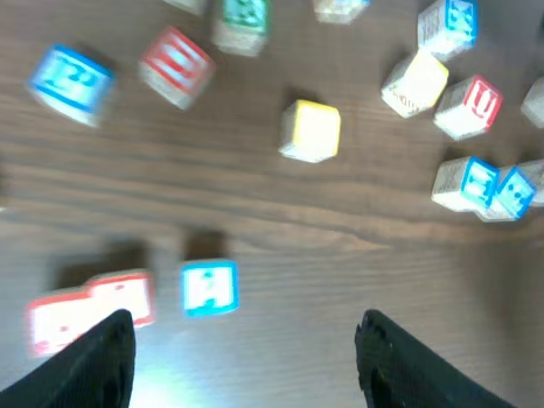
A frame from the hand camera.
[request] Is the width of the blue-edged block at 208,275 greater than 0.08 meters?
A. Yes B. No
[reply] B
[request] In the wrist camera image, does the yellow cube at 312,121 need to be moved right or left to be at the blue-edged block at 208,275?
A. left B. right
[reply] A
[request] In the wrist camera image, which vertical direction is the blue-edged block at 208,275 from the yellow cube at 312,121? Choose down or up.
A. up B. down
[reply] B
